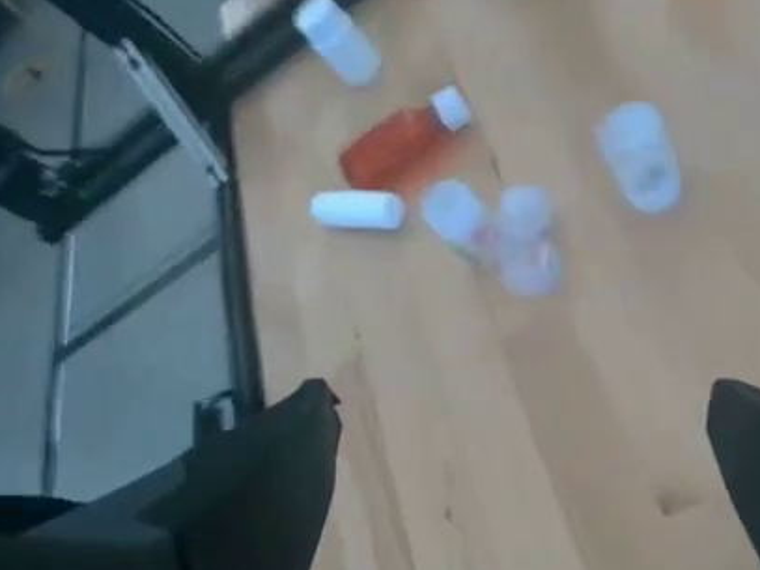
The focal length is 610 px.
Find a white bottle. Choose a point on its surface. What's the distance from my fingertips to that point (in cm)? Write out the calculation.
Where the fingertips would meet: at (528, 421), depth ~ 10.9 cm
White bottle: at (327, 27), depth ~ 48.5 cm
Ahead = object depth - fingertip depth = 48.5 - 10.9 = 37.6 cm
Right of the fingertips ~ -12.4 cm
Down from the fingertips ~ -25.1 cm
Straight-line distance = sqrt(ahead**2 + right**2 + down**2) = sqrt(37.6**2 + (-12.4)**2 + (-25.1)**2) = 46.9 cm
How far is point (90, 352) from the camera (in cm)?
214.7
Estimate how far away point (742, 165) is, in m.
0.33
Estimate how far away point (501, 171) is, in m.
0.42
